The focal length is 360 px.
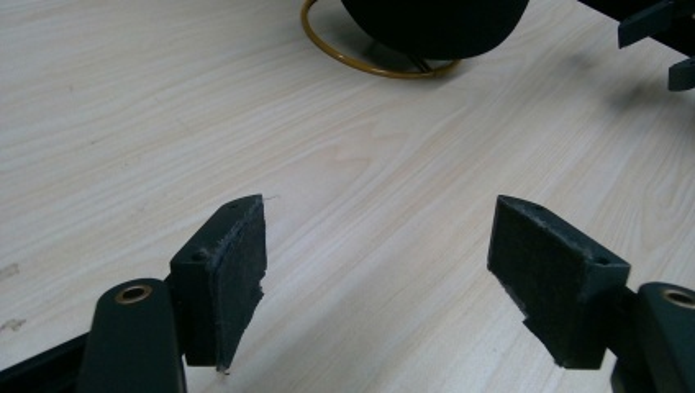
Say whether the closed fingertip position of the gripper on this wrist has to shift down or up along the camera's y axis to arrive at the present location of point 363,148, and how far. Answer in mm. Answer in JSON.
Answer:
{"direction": "up", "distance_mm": 41}

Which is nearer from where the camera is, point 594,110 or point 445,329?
point 445,329

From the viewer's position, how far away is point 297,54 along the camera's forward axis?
29.6cm

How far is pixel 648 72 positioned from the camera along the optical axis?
388 mm

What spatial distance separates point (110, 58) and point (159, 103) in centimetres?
6.2

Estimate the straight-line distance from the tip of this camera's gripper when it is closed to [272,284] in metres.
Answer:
0.088

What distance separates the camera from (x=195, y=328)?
7.0 centimetres

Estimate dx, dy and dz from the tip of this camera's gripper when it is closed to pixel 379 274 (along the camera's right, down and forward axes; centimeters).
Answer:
(0.7, 3.4, 7.8)

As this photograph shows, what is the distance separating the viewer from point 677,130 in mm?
329

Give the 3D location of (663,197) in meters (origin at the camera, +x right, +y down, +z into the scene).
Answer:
(0.241, 0.000, 0.269)

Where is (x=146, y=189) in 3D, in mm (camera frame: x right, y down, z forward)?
(-112, -4, 198)

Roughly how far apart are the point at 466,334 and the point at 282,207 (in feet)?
0.393

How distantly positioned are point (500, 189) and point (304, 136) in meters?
0.140

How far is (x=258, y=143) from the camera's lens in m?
0.232

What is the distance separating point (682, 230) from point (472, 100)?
0.579 ft

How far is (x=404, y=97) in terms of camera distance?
0.287 m

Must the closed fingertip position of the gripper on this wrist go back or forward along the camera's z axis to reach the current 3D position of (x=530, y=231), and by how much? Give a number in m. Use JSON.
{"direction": "back", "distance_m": 0.029}

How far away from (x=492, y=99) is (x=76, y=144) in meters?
0.306

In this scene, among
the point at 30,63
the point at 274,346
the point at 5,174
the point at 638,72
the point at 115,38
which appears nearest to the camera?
the point at 274,346

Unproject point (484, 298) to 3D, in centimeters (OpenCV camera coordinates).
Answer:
(7.5, 5.6, 19.3)

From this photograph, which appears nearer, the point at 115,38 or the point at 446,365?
the point at 446,365

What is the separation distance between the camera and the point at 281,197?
0.210 metres

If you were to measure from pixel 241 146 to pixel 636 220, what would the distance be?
278 mm

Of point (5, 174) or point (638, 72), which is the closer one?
point (5, 174)

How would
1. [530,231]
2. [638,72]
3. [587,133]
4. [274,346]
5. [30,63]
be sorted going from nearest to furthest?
[530,231] < [274,346] < [30,63] < [587,133] < [638,72]

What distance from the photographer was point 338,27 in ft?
1.089

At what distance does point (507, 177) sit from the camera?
0.253 m
